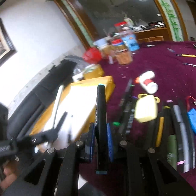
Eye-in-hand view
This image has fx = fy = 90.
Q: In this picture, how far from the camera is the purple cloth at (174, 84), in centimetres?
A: 20.8 cm
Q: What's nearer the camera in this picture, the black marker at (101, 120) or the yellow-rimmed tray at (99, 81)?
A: the black marker
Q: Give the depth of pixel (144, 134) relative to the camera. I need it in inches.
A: 6.4 in
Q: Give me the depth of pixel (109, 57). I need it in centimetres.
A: 50.8 cm
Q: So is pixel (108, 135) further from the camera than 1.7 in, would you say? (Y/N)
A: Y
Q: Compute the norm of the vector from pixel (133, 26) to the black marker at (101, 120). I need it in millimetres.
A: 1458 mm
